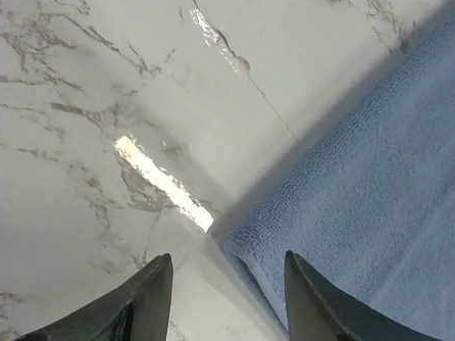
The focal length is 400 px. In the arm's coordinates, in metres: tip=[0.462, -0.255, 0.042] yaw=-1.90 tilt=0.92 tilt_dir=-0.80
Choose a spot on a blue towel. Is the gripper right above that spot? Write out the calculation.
Blue towel: pixel (409, 205)
Where the gripper would land: (191, 248)
Offset right in the picture ≈ 0.146 m
Offset up in the picture ≈ 0.013 m
Picture right, in the arm's axes = (cos(yaw), sin(yaw)) = (cos(-1.90), sin(-1.90)) = (-0.323, -0.946)
Picture up, in the arm's axes = (-sin(yaw), cos(yaw)) = (0.946, -0.323)
Move = offset right × picture right + offset up × picture up = 0.146 × (-0.323, -0.946) + 0.013 × (0.946, -0.323) = (-0.035, -0.142) m
Target = tip + move = (0.462, -0.255) + (-0.035, -0.142) = (0.427, -0.397) m
Distance to move = √((-0.035)² + (-0.142)²) = 0.146 m
Lined up (within 0.02 m)? 0.146 ≥ 0.02, so no
